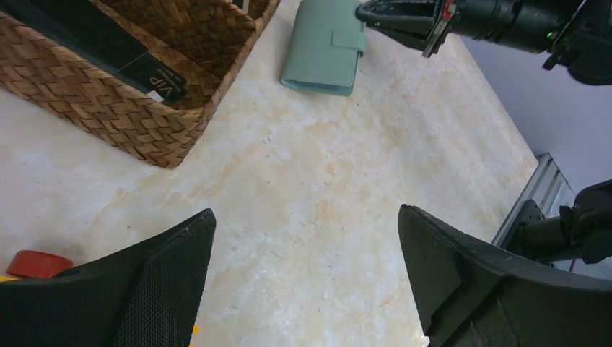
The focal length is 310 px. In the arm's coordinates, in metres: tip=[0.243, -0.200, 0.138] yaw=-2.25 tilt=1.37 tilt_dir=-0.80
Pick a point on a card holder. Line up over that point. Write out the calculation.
Card holder: pixel (328, 36)
Spot straight below the gripper: (232, 260)
Offset right in the image ≈ 0.058 m
Offset up in the image ≈ 0.228 m
Image right, in the arm's axes = (cos(yaw), sin(yaw)) = (cos(-2.25), sin(-2.25)) = (-0.628, -0.778)
Image up, in the arm's axes = (-sin(yaw), cos(yaw)) = (0.778, -0.628)
Move = offset right * image right + offset up * image up = 0.058 * (-0.628, -0.778) + 0.228 * (0.778, -0.628) = (0.141, -0.188) m
Target = tip + move = (0.243, -0.200) + (0.141, -0.188) = (0.384, -0.388) m
Distance to move = sqrt(0.141^2 + (-0.188)^2) = 0.235 m
Lined up before moving (within 0.02 m)? 0.235 >= 0.02, so no
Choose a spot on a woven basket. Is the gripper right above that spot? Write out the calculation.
Woven basket: pixel (198, 34)
Spot straight below the gripper: (232, 260)
Offset right in the image ≈ -0.064 m
Offset up in the image ≈ 0.171 m
Image right, in the arm's axes = (cos(yaw), sin(yaw)) = (cos(-2.25), sin(-2.25)) = (-0.628, -0.778)
Image up, in the arm's axes = (-sin(yaw), cos(yaw)) = (0.778, -0.628)
Move = offset right * image right + offset up * image up = -0.064 * (-0.628, -0.778) + 0.171 * (0.778, -0.628) = (0.173, -0.058) m
Target = tip + move = (0.243, -0.200) + (0.173, -0.058) = (0.416, -0.258) m
Distance to move = sqrt(0.173^2 + (-0.058)^2) = 0.182 m
Lined up (within 0.02 m)? 0.182 >= 0.02, so no
